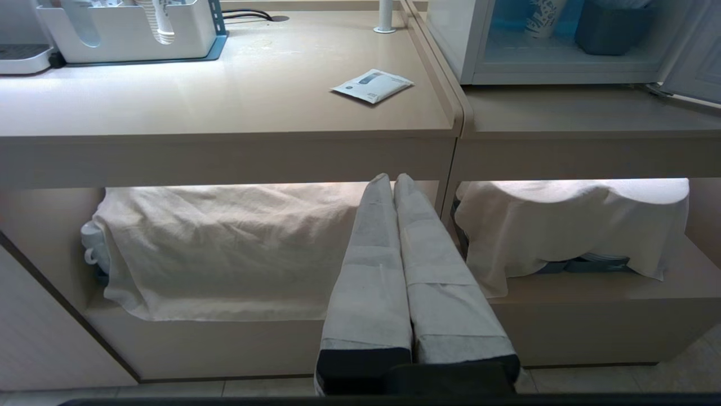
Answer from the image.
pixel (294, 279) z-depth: 89.8 centimetres
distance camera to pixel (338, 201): 86.0 centimetres
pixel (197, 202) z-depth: 89.6 centimetres
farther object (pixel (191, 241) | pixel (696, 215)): pixel (696, 215)
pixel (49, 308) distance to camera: 85.2 centimetres
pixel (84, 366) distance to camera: 104.2 centimetres
